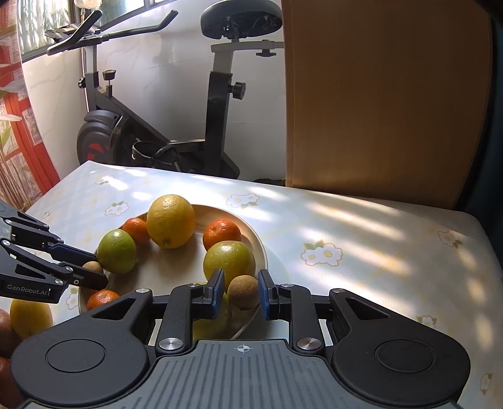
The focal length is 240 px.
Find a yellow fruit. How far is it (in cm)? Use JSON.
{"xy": [170, 216], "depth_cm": 23.0}
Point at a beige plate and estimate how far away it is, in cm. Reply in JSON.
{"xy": [159, 270], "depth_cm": 23.9}
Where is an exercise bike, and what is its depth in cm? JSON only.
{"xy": [114, 135], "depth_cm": 77.7}
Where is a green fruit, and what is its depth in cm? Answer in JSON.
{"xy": [116, 253], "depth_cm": 21.2}
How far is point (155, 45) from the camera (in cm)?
78.6
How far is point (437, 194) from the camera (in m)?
0.285
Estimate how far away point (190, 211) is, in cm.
24.7
